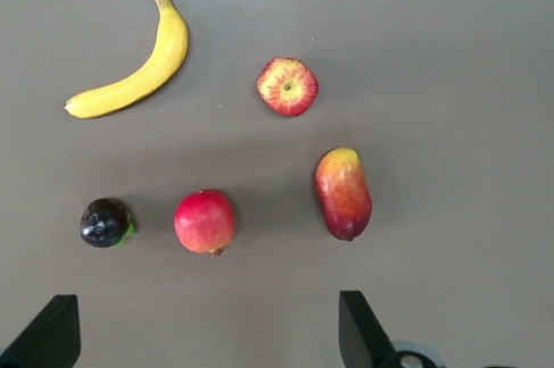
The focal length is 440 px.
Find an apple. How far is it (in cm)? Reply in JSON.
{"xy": [286, 82], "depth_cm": 50.5}
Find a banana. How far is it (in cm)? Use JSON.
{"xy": [93, 102], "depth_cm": 53.7}
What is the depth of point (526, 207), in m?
0.602
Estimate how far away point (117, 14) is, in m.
0.546
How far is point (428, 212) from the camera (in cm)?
60.4
